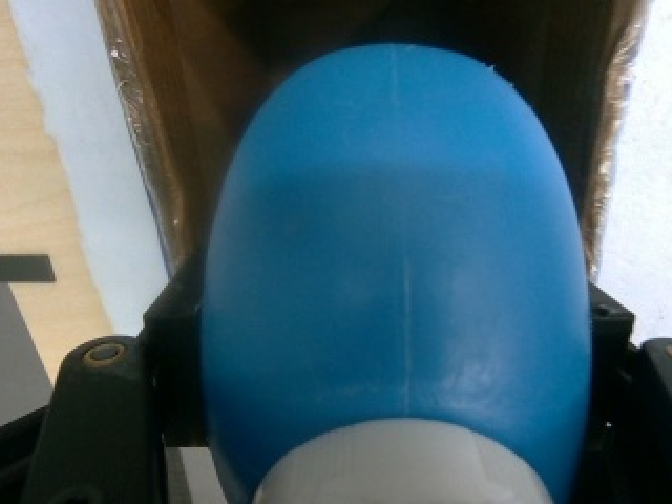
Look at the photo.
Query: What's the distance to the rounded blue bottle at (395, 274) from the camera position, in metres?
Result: Roughly 0.065 m from the viewpoint.
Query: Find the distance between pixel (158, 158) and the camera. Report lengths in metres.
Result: It's roughly 0.100 m from the lens.
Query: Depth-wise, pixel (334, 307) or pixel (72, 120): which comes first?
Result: I'd say pixel (334, 307).
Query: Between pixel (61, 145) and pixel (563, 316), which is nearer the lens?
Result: The closer one is pixel (563, 316).
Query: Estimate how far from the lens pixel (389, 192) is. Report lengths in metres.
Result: Roughly 0.067 m.
